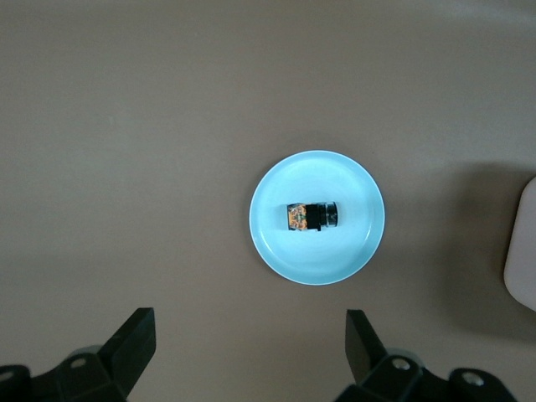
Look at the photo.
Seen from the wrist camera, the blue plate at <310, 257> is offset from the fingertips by 2.6 inches to the right.
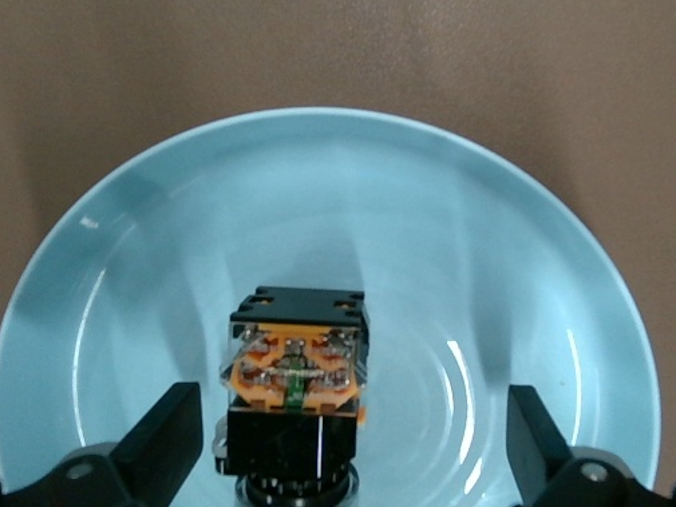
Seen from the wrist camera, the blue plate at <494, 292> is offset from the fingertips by 1.6 inches to the right.
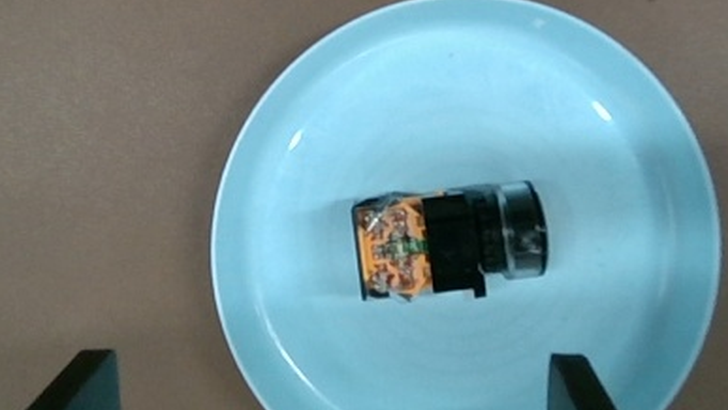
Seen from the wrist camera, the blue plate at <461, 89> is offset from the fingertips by 1.7 inches to the right.
